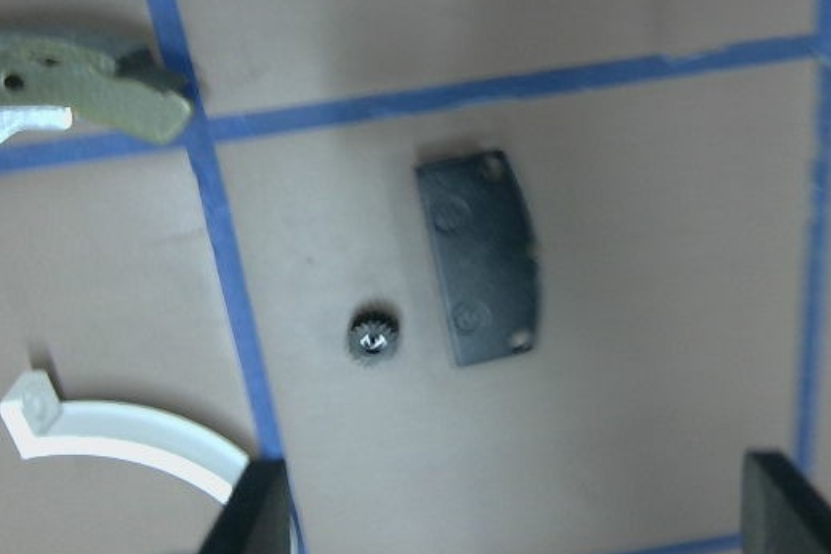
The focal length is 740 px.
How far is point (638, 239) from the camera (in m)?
0.304
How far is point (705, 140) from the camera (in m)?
0.291
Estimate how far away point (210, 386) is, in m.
0.312
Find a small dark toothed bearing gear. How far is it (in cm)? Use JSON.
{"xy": [375, 327], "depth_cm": 29.8}
